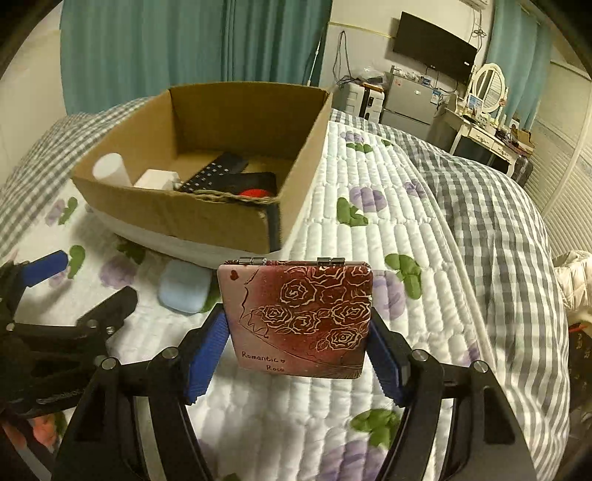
**Question:** Is pixel x=227, y=396 farther from the camera than pixel x=272, y=330, or is it the other way around? Answer in a sentence.
**Answer:** That's pixel x=227, y=396.

**Question:** How far into the scene is pixel x=374, y=243, counting from the camera? Answer in cm. Tell me briefly.
**Answer:** Somewhere near 21cm.

**Question:** Quick sanity check: pixel x=489, y=212 more than 40cm out from the camera? Yes or no?
**Answer:** No.

**Question:** What's the depth to pixel x=349, y=254? Answer in cm. Answer in a sentence.
**Answer:** That's 21cm.

**Question:** Camera distance of pixel x=358, y=439? Answer in cm. Answer in a sentence.
**Answer:** It's about 10cm away.

**Question:** For this image, determine the depth of pixel x=402, y=128. Answer in cm. Tell me briefly.
**Answer:** Close to 139cm.

